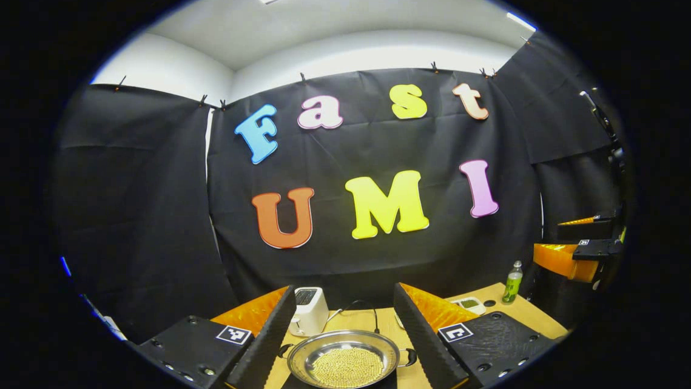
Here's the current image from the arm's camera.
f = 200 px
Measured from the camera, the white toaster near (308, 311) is 19.4 inches away.
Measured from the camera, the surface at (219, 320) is 2.7 inches away.
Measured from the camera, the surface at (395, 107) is 33.4 inches away.
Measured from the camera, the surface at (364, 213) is 31.8 inches away.
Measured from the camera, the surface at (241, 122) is 35.8 inches away.
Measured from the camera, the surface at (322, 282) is 30.7 inches away.
